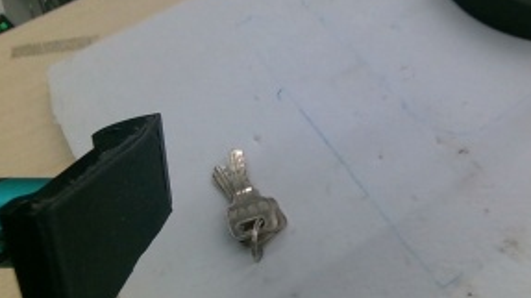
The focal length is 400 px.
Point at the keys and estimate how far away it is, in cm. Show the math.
Location: (246, 200)
Edge pixels: (218, 166), (269, 241)
Size in the image = √((269 − 218)² + (241 − 166)²) = 91 px
Physical size ≈ 5.2 cm
Depth = focal length × physical size ÷ size in the image = 400 × 5.2 ÷ 91 = 22.9 cm
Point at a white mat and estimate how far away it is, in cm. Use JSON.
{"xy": [407, 165], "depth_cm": 22.7}
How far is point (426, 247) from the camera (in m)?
0.204
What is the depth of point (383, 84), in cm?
25.5
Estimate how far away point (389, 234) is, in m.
0.208
